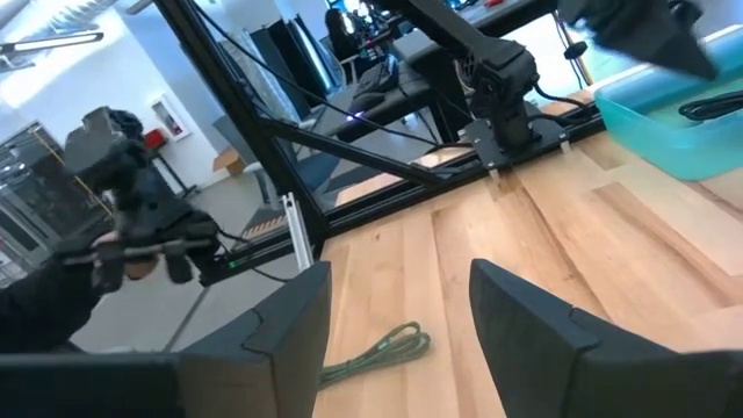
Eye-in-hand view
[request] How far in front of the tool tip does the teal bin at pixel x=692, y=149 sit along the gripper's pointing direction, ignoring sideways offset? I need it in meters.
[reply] 0.271 m.
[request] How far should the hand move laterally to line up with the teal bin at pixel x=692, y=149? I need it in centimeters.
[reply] 31.0 cm right.
